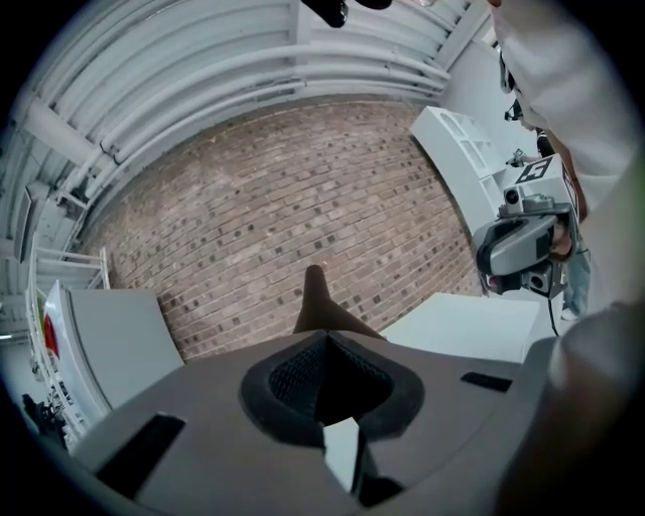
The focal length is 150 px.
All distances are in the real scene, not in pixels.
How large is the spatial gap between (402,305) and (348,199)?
715mm

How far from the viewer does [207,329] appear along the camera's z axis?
0.651 meters

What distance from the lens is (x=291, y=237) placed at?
0.778m

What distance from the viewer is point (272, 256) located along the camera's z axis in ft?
2.465

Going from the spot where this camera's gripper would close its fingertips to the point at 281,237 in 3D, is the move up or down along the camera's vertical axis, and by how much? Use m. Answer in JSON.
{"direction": "up", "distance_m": 0.158}

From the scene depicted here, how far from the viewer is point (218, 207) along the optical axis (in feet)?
2.408

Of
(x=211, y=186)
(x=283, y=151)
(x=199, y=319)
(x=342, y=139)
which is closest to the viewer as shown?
(x=199, y=319)

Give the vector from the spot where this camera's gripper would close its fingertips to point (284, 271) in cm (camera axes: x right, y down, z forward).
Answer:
(-20.7, 1.9, 64.3)

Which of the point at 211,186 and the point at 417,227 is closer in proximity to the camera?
the point at 211,186

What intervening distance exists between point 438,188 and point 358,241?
874mm

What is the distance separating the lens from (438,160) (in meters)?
0.895

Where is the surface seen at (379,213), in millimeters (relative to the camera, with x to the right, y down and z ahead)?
(333, -268, 871)

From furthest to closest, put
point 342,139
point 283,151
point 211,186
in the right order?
point 342,139 > point 283,151 > point 211,186

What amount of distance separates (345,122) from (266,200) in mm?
878

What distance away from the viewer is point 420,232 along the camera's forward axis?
90.6cm

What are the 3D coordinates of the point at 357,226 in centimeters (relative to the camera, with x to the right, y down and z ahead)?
(18.7, -17.6, 84.0)

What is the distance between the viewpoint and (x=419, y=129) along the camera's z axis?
2.862ft

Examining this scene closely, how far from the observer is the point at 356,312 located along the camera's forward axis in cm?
78.8

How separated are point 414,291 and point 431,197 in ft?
2.365

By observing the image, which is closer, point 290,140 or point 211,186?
point 211,186

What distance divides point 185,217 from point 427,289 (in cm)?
156.0

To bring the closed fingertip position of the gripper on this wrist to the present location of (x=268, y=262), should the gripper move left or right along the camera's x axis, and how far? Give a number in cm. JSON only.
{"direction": "left", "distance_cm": 29.0}

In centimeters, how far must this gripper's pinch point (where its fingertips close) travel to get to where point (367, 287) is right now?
74.6

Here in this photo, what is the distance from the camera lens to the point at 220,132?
2.589 ft

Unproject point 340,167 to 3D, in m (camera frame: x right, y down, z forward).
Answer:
(0.099, -0.561, 0.870)

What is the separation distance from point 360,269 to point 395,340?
405mm

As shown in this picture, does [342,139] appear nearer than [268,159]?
No
